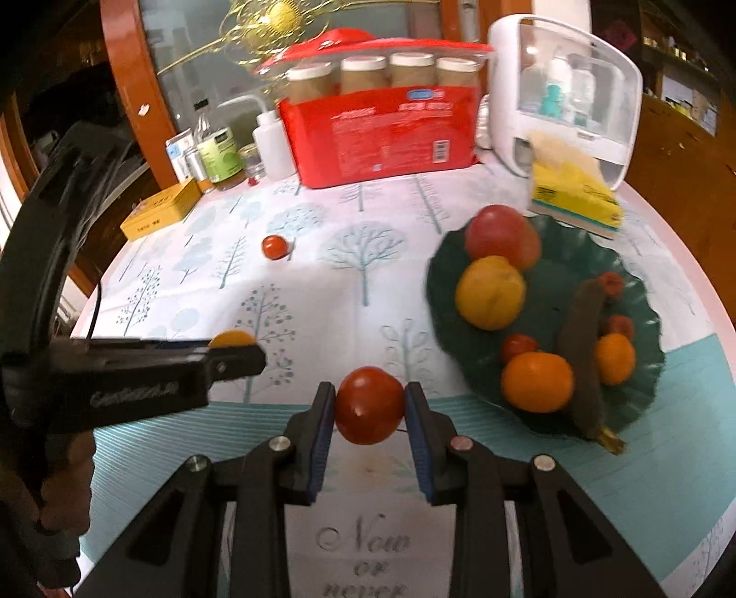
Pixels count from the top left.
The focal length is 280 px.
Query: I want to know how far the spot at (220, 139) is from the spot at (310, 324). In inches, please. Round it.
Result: 17 inches
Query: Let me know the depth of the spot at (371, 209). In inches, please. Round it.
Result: 13 inches
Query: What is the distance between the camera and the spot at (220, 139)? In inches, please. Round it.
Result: 15 inches
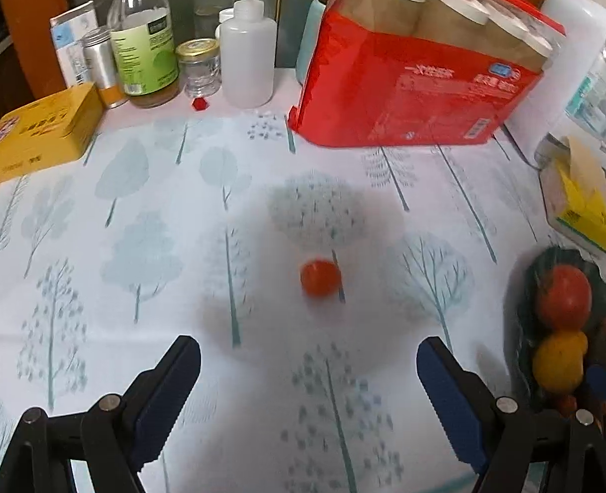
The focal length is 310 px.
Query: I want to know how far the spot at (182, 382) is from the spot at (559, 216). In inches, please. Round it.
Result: 17 inches
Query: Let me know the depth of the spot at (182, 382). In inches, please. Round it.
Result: 4 inches
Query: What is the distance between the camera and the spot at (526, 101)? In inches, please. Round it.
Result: 13 inches
